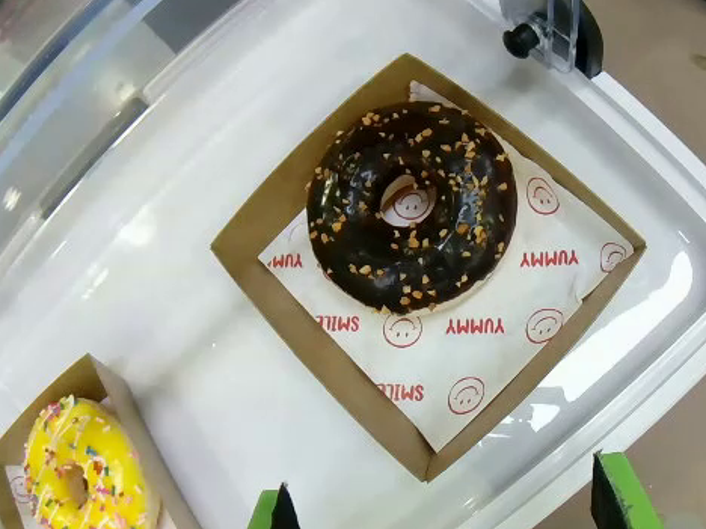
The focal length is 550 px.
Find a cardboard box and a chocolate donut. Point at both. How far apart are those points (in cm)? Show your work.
Cardboard box: at (276, 202), depth ≈ 24.8 cm
Chocolate donut: at (397, 270), depth ≈ 21.7 cm
Difference in the image plane ≈ 6.8 cm
Depth difference = 24.8 − 21.7 = 3.1 cm
Total distance = √(difference in the image plane² + depth difference²) = √(6.8² + 3.1²) = 7.5 cm
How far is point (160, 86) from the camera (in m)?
0.275
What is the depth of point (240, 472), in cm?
25.1
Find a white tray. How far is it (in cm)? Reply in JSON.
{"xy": [115, 279], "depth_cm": 28.1}
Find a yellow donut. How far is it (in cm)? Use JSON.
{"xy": [98, 505], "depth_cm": 22.4}
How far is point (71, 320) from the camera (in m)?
0.283
